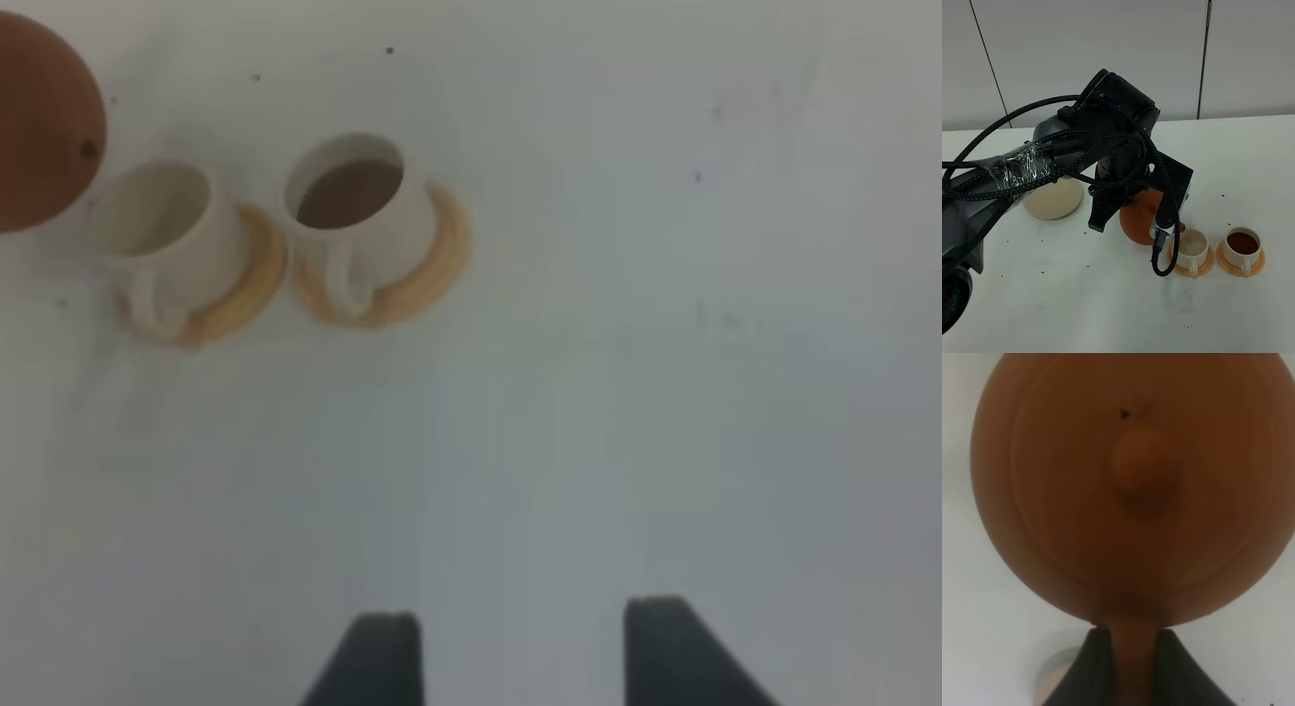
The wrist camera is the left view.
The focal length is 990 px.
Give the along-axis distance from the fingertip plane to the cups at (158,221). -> 23.4 cm.
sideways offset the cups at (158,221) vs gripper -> Left by 10.4 cm.
